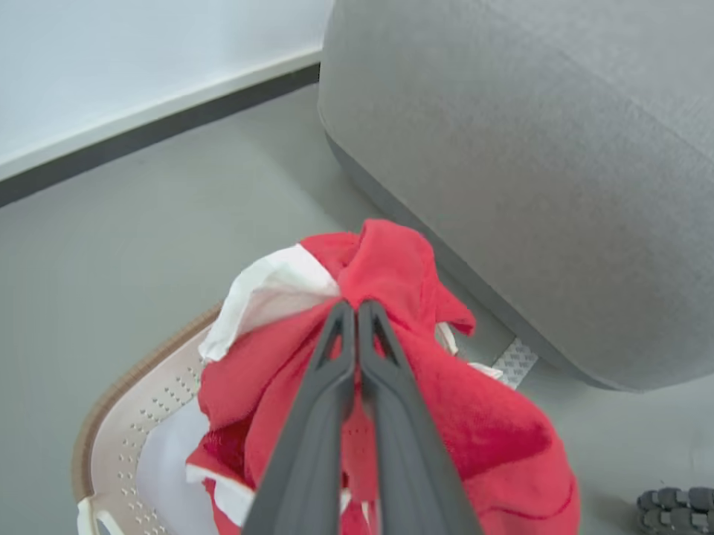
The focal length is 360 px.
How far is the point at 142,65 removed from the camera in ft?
1.659

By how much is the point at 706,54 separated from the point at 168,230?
24.27 inches

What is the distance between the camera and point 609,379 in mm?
380

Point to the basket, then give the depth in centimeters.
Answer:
(163, 394), 31.7 centimeters

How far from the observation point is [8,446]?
35.5 cm

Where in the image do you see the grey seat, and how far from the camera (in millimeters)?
(578, 186), 306 millimeters

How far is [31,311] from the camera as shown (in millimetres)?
433

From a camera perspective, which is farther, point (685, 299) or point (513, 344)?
point (513, 344)

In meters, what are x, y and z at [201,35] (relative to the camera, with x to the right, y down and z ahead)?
(-0.229, -0.344, 0.534)

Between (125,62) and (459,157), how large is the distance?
466 mm

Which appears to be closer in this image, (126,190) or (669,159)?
(669,159)

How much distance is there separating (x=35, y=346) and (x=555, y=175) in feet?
1.947

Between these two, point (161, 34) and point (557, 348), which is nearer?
point (557, 348)

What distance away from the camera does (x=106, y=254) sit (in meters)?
0.491

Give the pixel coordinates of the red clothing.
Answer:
(489, 431)

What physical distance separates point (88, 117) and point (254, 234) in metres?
0.281

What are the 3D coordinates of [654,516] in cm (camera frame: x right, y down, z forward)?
(32.7, 27.4, 37.3)

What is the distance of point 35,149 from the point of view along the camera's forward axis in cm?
47.0

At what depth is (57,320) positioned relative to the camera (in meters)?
0.433

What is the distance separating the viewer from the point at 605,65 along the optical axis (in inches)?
11.30
